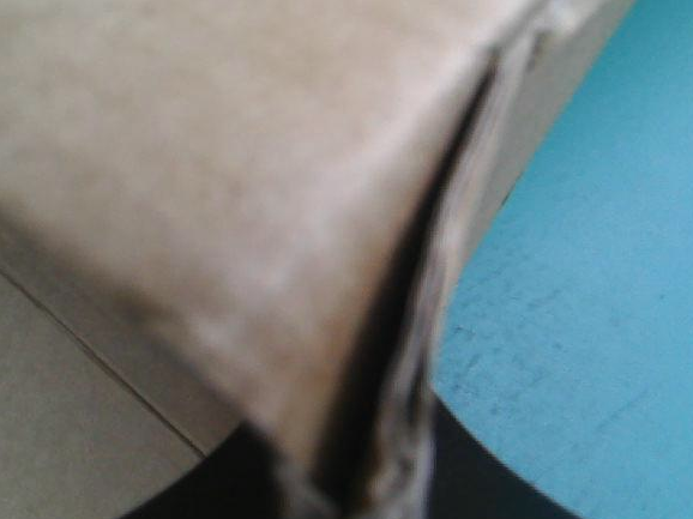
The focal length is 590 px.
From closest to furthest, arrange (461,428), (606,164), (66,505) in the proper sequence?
(461,428), (66,505), (606,164)

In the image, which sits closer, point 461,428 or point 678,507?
point 461,428

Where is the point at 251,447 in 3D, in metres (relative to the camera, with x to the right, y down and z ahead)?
(-0.012, 0.025, 0.080)

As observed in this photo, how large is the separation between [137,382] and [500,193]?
0.524ft

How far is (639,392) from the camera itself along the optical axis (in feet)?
0.73

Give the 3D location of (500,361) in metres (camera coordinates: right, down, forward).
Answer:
(0.058, 0.038, 0.226)

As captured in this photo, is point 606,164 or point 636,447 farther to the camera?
point 606,164

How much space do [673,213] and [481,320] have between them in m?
0.10

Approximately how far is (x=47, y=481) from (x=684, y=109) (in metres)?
0.30

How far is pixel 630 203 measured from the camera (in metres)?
0.25

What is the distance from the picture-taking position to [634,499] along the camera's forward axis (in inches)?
8.27

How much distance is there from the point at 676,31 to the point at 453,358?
19.8 cm

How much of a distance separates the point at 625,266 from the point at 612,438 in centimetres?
6.7

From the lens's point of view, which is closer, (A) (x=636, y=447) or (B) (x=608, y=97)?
(A) (x=636, y=447)

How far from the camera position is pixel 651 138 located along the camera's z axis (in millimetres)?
262

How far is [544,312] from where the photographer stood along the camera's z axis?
9.17 inches

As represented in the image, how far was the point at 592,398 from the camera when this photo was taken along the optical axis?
222mm

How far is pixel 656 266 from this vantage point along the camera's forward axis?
24.1 centimetres

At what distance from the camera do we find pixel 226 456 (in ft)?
0.25

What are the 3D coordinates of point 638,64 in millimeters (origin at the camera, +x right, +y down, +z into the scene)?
(137, -92, 276)

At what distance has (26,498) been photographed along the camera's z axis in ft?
0.68

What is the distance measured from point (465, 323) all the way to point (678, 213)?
0.10 m

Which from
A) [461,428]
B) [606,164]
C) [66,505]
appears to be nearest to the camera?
[461,428]
